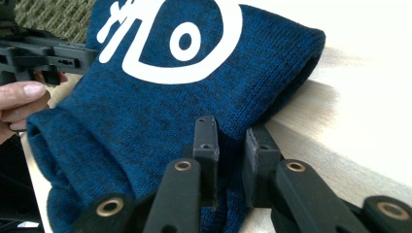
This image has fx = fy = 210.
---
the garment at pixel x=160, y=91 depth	14 centimeters
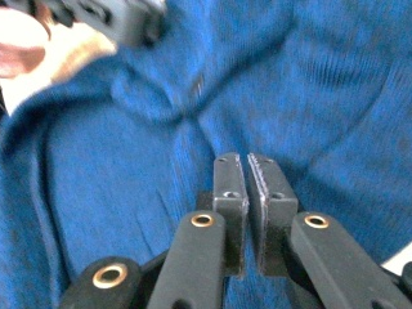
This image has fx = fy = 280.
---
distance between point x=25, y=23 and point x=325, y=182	18 centimeters
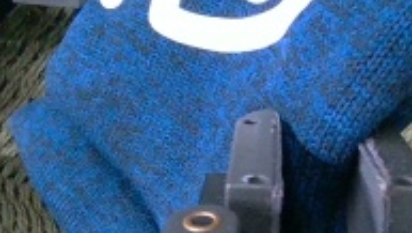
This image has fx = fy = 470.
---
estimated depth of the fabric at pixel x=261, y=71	11 centimeters
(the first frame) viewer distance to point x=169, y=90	13 centimeters
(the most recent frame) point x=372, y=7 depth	9 centimeters
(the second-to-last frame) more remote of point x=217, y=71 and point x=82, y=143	Point x=82, y=143
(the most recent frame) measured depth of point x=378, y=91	8 centimeters
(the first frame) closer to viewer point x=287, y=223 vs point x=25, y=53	Point x=287, y=223
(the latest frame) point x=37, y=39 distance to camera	28 centimeters
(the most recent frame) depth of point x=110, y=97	17 centimeters
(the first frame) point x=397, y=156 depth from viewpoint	8 centimeters
